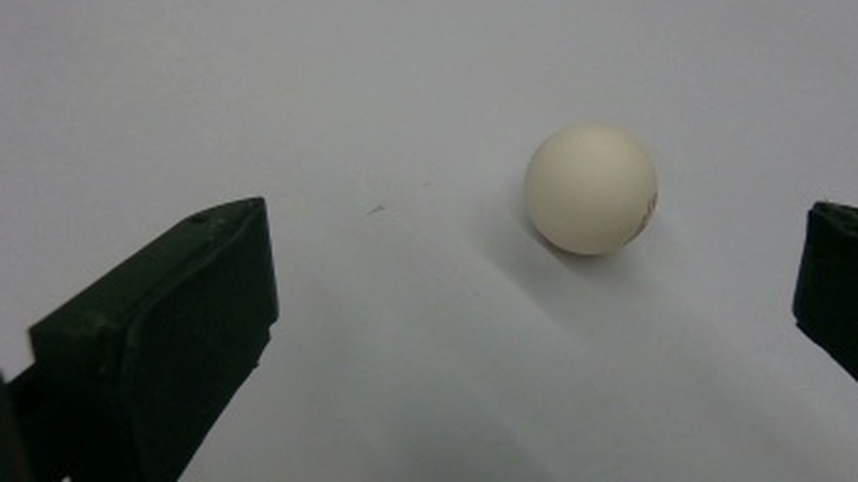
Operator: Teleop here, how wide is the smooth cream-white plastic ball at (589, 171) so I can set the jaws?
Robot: ~3.7cm.
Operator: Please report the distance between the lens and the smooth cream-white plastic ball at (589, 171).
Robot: ~14.8cm.
